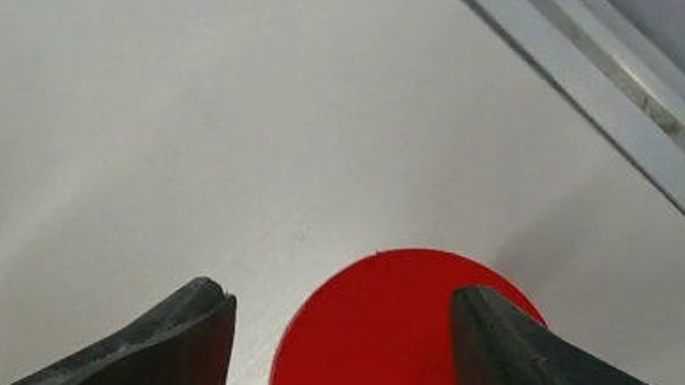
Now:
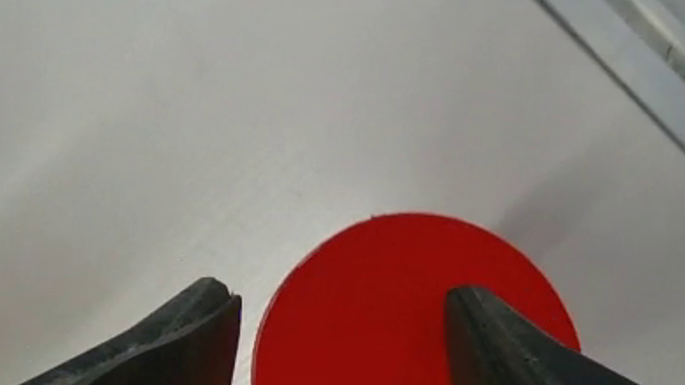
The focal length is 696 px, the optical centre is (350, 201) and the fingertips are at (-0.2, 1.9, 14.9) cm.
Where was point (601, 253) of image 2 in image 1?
[590, 289]
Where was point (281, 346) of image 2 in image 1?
[293, 374]
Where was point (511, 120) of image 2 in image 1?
[501, 165]
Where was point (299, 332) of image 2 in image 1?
[310, 361]
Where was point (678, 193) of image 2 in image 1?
[660, 233]
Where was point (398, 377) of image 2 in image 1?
out of view
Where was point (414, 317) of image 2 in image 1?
[415, 341]
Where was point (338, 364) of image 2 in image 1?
out of view
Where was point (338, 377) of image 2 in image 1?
out of view
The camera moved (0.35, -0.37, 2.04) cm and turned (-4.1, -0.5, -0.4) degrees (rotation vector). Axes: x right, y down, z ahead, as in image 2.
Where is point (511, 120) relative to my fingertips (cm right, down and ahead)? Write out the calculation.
Same point in image 1: (501, 165)
Lens distortion: small
With the camera's turn undone = (501, 165) rotated by (4.1, 0.5, 0.4) degrees = (509, 116)
Parallax in y = 116 - 120 = -4 px, too small to triangulate
Depth ~ 33.8 cm
Right of the camera = (x - centre x) * depth / focal length = (511 - 350) * 33.8 / 696 = 7.8 cm
Down from the camera = (y - centre y) * depth / focal length = (120 - 201) * 33.8 / 696 = -3.9 cm
Offset = (right, down, depth) - fingertips = (7.8, -3.9, 33.8) - (-0.2, 1.9, 14.9) = (8.0, -5.8, 18.9) cm
Would closing now pinch that exact spot? no
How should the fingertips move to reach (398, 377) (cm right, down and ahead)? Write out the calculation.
Same point in image 1: out of view, so can't triangulate
Depth ~ 17.7 cm
Right of the camera = (x - centre x) * depth / focal length = (398 - 350) * 17.7 / 696 = 1.2 cm
Down from the camera = (y - centre y) * depth / focal length = (377 - 201) * 17.7 / 696 = 4.5 cm
Offset = (right, down, depth) - fingertips = (1.2, 4.5, 17.7) - (-0.2, 1.9, 14.9) = (1.4, 2.6, 2.8) cm
Would closing now pinch that exact spot? no
